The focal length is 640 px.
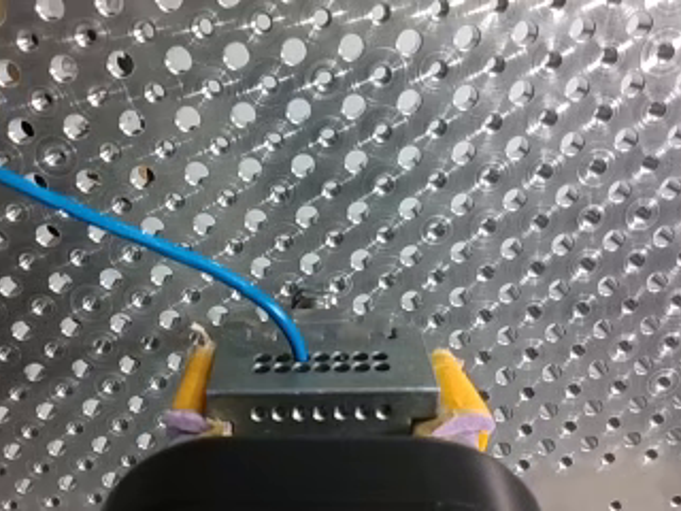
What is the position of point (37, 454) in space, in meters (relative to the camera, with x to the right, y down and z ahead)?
(-0.136, 0.089, 0.280)

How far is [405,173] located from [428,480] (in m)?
0.176

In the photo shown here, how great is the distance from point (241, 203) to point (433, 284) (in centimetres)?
8.4

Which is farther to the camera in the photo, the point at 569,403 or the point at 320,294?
the point at 569,403

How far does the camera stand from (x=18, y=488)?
288 millimetres

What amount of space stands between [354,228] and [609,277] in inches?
4.19

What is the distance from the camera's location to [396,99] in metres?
0.232

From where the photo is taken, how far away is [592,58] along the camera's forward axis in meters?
0.231

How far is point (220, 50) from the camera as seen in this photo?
0.222 metres

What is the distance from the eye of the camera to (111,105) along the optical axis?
22.6 centimetres

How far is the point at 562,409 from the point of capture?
28.8cm

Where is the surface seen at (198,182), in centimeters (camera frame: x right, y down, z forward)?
(-5.3, -2.8, 23.9)

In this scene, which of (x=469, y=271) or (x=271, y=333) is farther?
(x=469, y=271)

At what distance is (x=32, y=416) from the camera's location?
0.273 m

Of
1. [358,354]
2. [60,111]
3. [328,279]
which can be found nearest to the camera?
[358,354]

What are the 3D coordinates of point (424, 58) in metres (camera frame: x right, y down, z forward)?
(0.029, -0.069, 0.227)

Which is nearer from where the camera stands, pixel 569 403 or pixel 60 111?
pixel 60 111

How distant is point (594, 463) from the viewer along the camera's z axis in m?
0.301

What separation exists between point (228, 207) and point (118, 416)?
109mm

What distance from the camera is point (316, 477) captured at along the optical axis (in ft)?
0.252

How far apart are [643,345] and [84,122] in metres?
0.242

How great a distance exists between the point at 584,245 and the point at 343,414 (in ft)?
0.572

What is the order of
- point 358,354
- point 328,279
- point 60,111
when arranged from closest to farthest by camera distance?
1. point 358,354
2. point 60,111
3. point 328,279
